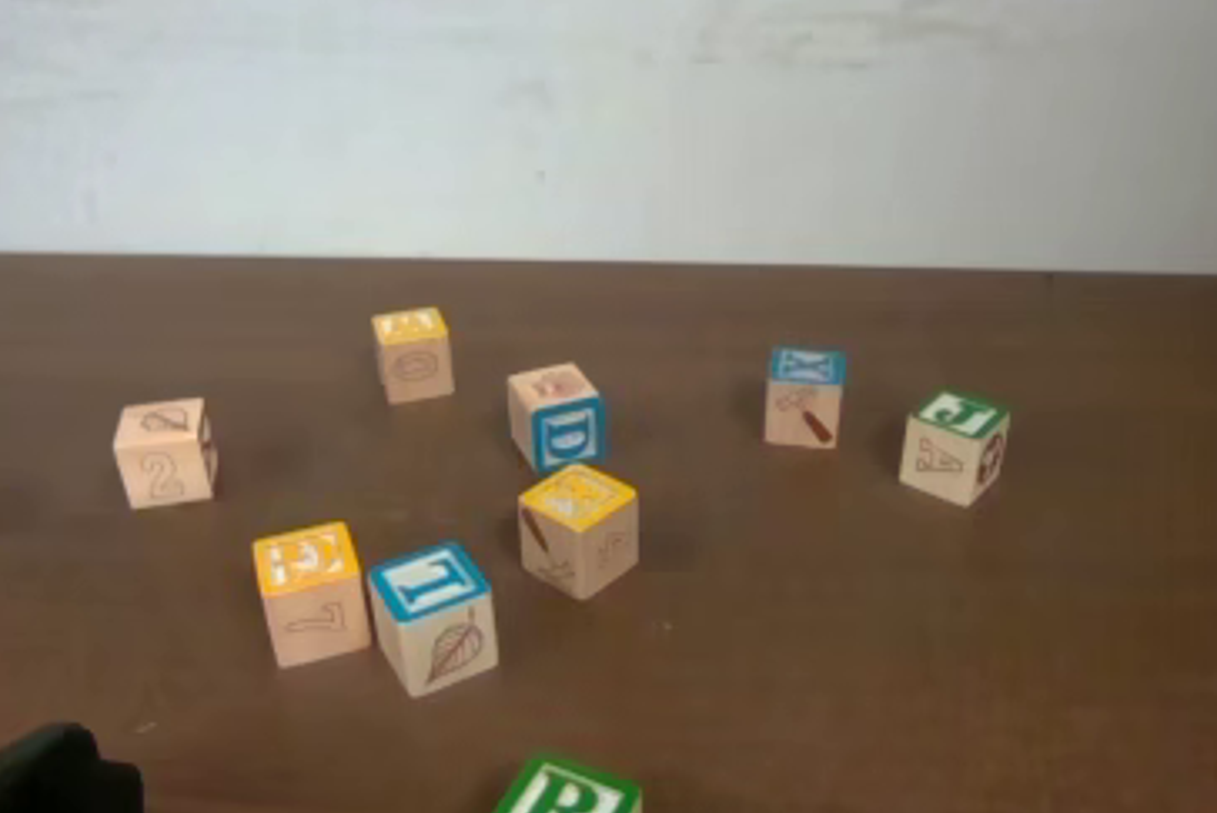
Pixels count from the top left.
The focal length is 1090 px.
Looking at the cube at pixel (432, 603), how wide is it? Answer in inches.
About 1.3 in, judging by the image.
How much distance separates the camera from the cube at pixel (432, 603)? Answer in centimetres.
Around 32.7 cm.
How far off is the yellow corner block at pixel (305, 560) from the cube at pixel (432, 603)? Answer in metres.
Looks like 0.048 m.
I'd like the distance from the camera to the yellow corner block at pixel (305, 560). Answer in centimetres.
About 34.4 cm.
